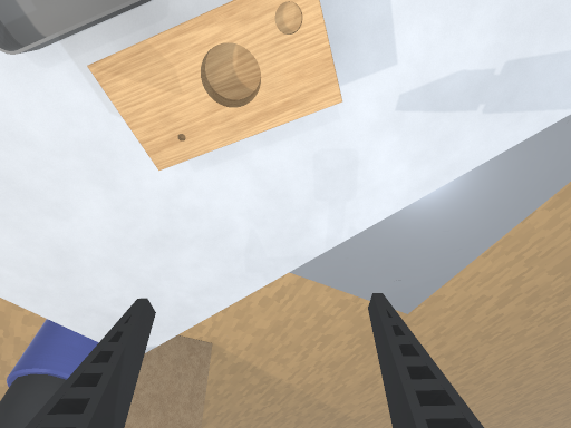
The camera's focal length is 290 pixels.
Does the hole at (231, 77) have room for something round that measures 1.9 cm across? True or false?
True.
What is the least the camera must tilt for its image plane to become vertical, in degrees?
54
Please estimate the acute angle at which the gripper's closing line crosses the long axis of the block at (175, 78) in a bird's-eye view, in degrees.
19
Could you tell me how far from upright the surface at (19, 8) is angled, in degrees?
90
